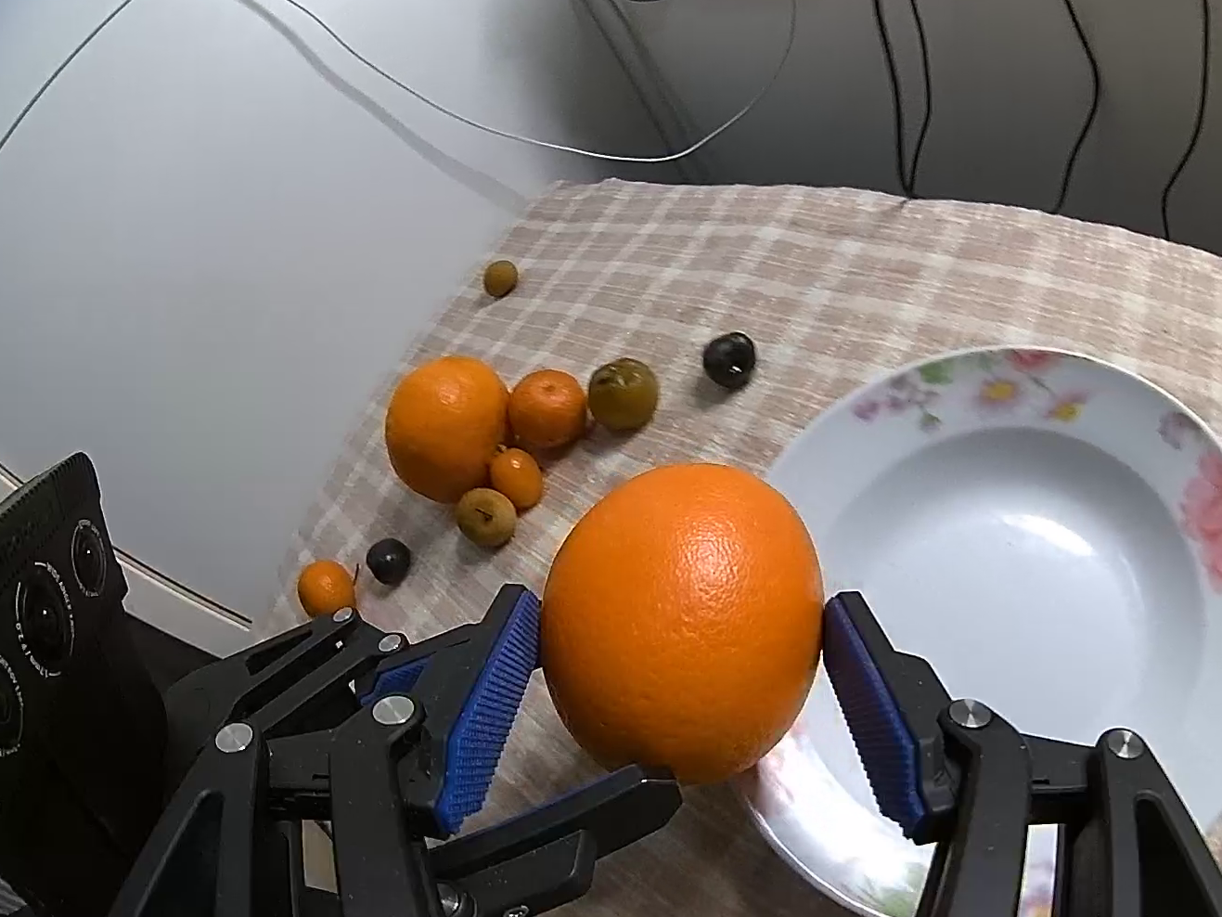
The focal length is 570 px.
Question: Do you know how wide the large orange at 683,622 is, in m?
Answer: 0.060 meters

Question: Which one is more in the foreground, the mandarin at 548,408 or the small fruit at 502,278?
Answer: The mandarin

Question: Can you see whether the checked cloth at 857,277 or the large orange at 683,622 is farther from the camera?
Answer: The checked cloth

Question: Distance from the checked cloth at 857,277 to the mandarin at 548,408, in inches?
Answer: 6.4 inches

